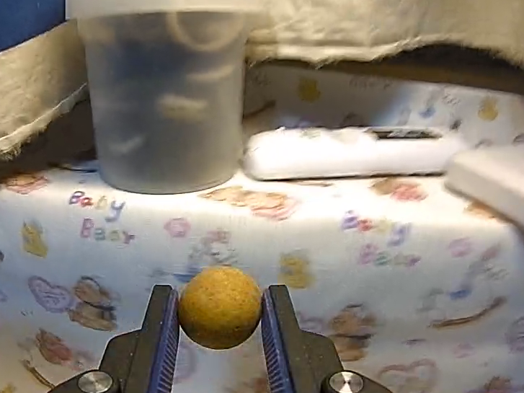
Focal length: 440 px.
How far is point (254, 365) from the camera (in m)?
0.220
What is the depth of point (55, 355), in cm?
24.3
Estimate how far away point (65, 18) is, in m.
0.219
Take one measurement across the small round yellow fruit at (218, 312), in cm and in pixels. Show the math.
Physical span ≈ 2.4 cm
Opposite edges: (217, 349), (220, 266)
Apparent span = sqrt((220 - 217)^2 + (349 - 266)^2) = 83 px
